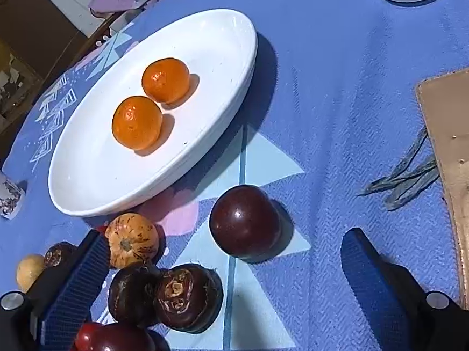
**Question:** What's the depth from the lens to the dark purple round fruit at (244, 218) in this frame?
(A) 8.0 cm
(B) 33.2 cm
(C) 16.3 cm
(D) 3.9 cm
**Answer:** C

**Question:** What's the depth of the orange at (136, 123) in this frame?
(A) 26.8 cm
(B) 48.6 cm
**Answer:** A

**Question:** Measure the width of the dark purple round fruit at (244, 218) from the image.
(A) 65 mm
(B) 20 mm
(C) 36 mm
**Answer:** C

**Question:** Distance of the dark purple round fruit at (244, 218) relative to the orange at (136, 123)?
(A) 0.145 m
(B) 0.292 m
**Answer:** A

